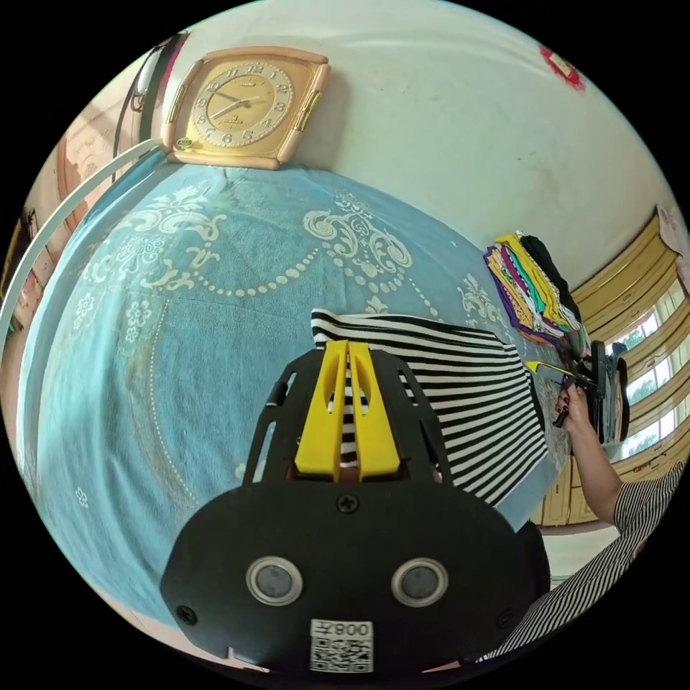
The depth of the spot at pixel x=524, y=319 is 610 mm.
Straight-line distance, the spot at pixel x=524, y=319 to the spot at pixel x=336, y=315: 786 mm.
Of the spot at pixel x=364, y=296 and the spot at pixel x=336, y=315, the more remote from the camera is the spot at pixel x=364, y=296.
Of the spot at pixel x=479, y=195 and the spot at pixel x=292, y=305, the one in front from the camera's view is the spot at pixel x=292, y=305.
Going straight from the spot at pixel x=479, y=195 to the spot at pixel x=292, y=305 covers 959 mm.
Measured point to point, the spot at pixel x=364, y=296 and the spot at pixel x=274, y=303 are 165 mm apart.
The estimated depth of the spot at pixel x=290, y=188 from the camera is 422 mm.
